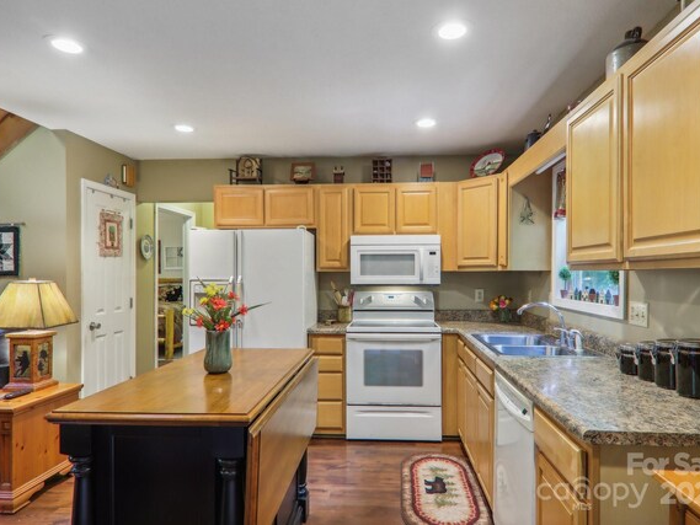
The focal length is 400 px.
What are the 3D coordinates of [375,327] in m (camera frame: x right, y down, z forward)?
(0.22, 0.54, 3.35)

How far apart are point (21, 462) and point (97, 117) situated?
2.34 metres

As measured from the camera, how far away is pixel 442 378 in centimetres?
328

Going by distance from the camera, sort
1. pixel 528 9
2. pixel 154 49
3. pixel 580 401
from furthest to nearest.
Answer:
pixel 154 49 → pixel 528 9 → pixel 580 401

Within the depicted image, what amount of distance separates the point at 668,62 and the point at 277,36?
1601 mm

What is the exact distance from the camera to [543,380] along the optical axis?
1.62m

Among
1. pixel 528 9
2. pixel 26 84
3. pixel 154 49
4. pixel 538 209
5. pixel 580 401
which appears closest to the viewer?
pixel 580 401

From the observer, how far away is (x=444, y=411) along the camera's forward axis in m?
3.27

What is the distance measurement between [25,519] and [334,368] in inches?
81.8

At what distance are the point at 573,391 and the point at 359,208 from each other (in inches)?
100

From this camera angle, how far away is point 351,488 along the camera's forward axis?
2.62 meters

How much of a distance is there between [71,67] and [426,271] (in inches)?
109

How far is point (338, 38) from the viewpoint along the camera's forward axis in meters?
1.98

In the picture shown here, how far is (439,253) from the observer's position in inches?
139

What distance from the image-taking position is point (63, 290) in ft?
10.8

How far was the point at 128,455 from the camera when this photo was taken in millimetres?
1426

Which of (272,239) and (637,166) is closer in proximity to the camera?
(637,166)

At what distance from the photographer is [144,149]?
12.7 feet

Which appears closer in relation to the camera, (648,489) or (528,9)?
(648,489)

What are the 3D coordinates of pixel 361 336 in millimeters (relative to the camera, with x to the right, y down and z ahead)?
(93, 605, 3319)

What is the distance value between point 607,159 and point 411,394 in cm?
232

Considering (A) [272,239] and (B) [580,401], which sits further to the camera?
(A) [272,239]

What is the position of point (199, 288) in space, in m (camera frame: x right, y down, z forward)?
(-1.25, 0.22, 3.42)
